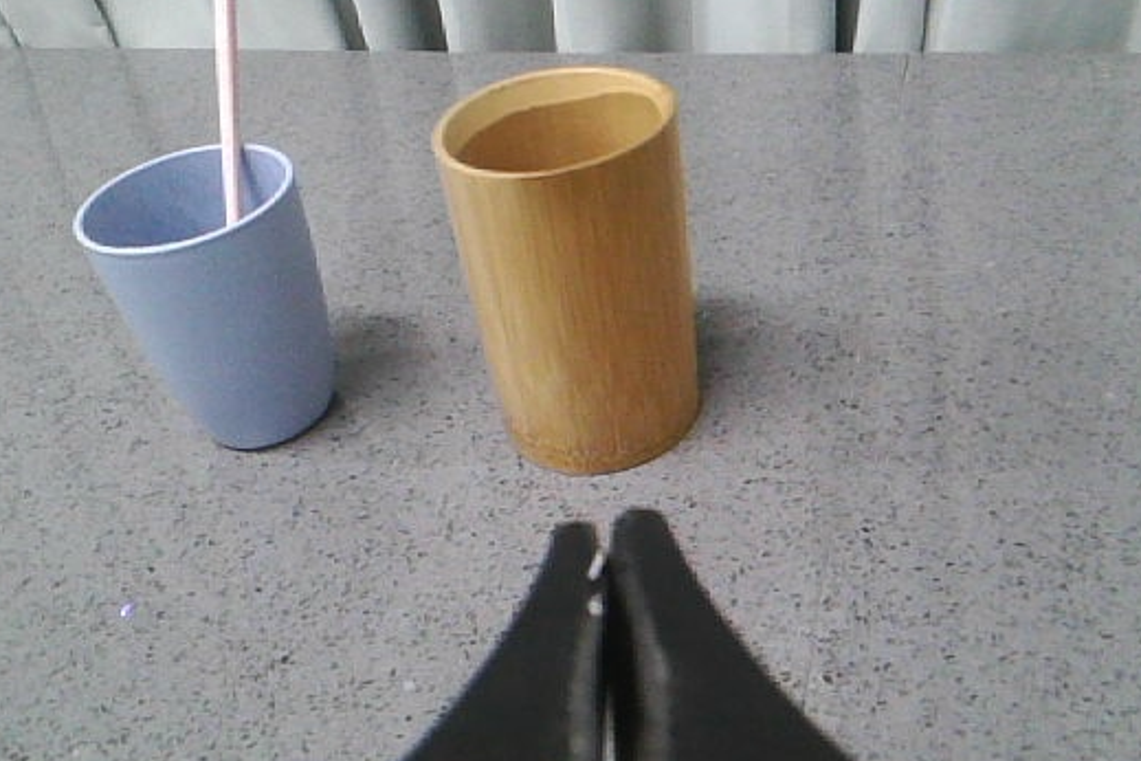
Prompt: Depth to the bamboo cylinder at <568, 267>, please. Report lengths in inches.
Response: 13.5

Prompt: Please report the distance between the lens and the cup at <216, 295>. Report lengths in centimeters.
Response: 38.0

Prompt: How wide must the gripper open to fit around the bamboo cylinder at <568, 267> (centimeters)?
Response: 7.6

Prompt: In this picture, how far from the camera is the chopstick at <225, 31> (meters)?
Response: 0.407

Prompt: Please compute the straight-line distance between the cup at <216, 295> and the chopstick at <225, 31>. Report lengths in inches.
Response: 4.0

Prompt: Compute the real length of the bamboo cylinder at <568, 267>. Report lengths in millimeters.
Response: 148

